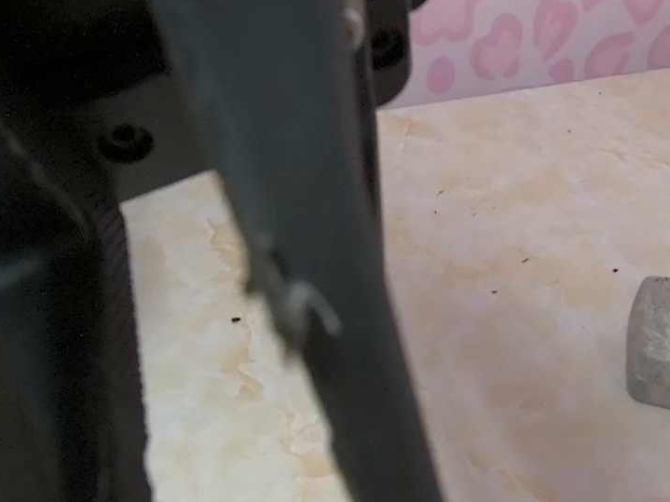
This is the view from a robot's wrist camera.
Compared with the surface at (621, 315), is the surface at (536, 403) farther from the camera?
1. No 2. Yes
1
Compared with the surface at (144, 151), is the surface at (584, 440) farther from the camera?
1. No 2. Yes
2
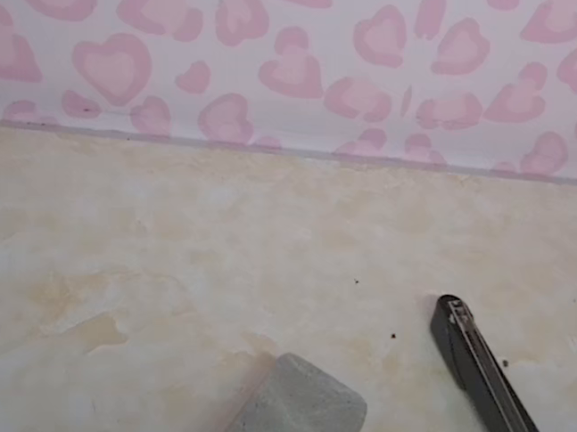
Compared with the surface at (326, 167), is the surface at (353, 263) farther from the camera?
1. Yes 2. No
2
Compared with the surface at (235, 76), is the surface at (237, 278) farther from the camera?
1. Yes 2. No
2
